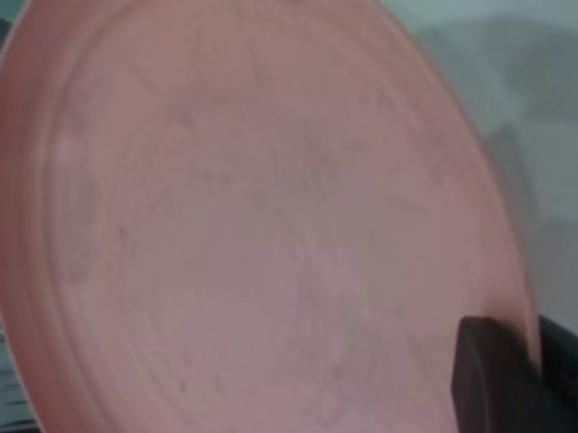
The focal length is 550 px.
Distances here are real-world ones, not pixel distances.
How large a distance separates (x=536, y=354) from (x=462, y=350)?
14 mm

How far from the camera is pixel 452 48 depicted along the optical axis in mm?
201

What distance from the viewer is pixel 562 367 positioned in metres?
0.108

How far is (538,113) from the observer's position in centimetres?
17.5

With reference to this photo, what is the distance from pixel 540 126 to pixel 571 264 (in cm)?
4.4

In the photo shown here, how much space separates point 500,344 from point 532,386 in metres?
0.015

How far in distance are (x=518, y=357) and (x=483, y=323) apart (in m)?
0.014

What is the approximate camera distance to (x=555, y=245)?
168 mm

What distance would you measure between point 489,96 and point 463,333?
0.101 m

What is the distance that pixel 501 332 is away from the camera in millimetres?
115

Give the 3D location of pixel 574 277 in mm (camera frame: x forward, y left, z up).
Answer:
(163, -86, -17)

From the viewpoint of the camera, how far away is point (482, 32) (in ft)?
0.629

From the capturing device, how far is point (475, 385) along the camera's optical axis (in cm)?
10.5

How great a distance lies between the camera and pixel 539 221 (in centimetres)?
17.3

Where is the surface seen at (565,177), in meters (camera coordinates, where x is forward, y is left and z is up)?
(0.167, -0.085, 0.013)

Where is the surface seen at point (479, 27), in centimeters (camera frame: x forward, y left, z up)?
(19.3, -6.8, 6.8)

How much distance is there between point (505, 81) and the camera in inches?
7.25
